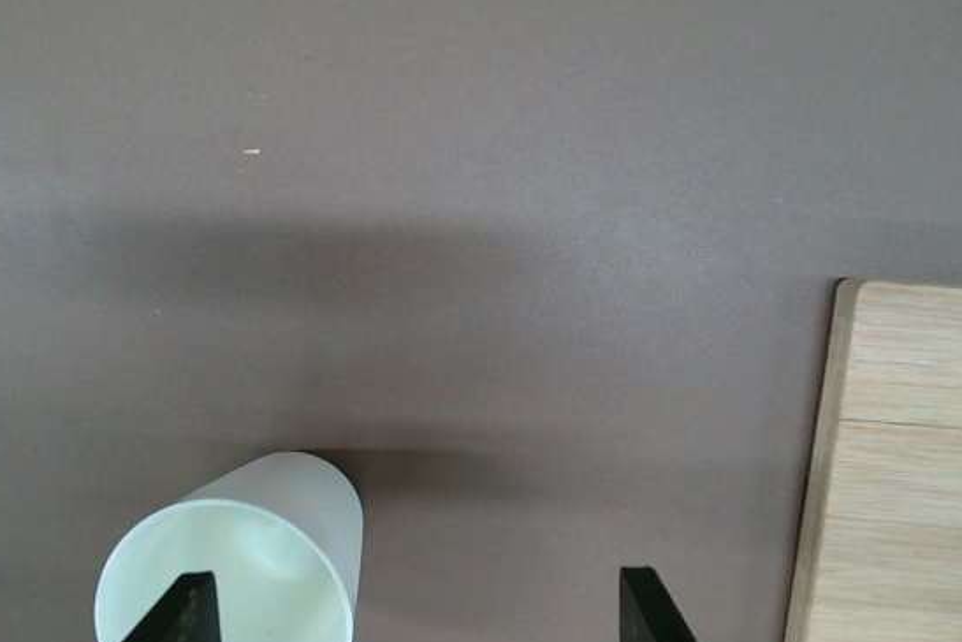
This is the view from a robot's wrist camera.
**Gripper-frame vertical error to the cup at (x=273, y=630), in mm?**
It's 53 mm down in the gripper's frame.

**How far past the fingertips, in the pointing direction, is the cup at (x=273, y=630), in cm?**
It's 7.0 cm.

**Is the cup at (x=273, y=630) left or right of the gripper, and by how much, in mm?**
Approximately 55 mm left.

